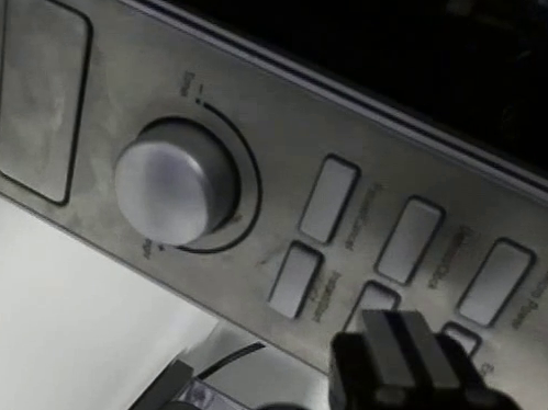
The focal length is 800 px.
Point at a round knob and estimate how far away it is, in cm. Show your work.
Position in the image: (177, 182)
Edge pixels: (135, 140), (215, 228)
Apparent size = sqrt((215 - 135)^2 + (228 - 140)^2) = 119 px
Actual size: about 2.8 cm
Depth = focal length * actual size / apparent size = 800 * 2.8 / 119 = 18.8 cm
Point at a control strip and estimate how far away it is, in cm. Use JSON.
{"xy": [235, 110], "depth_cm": 18.7}
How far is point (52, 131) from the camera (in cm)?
21.5
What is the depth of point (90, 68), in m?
0.200
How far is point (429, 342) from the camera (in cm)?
15.3
